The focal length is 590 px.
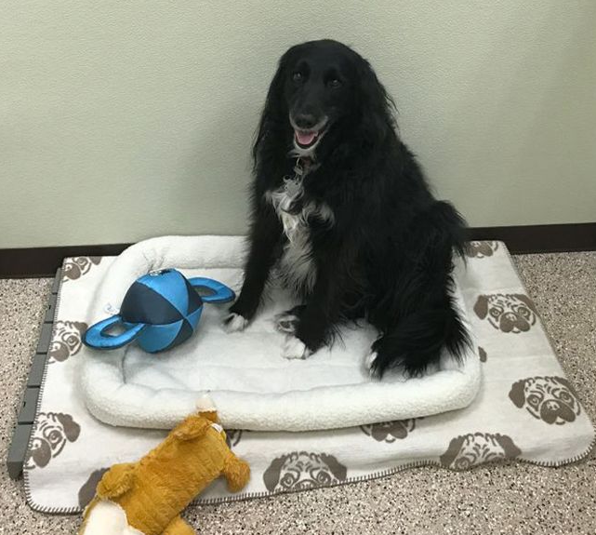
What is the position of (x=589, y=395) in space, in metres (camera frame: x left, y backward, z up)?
(-0.77, -1.57, -0.34)

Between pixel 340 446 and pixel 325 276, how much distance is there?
398 mm

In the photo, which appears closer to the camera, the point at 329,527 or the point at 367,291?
the point at 329,527

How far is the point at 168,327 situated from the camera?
4.62 feet

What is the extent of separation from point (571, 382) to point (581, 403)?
8cm

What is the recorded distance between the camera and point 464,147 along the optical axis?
1.70 metres

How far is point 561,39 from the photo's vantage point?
1.51m

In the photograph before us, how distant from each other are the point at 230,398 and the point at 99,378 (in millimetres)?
311

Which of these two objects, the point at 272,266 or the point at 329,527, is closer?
the point at 329,527

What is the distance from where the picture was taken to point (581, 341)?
1.70 meters

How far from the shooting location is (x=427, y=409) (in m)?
1.35

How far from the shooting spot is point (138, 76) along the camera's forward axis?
4.78 ft

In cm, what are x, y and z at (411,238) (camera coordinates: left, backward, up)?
(-29, -151, 7)

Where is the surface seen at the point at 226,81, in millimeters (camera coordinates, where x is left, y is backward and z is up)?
(182, -1488, 474)

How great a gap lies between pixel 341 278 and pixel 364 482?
472 mm

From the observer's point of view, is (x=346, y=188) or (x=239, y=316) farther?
(x=239, y=316)

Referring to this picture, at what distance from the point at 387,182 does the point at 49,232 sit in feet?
3.35

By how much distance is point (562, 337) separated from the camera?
1709mm

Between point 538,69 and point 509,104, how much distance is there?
0.11 meters

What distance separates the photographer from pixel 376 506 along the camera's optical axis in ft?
4.26

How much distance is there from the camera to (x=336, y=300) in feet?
4.90
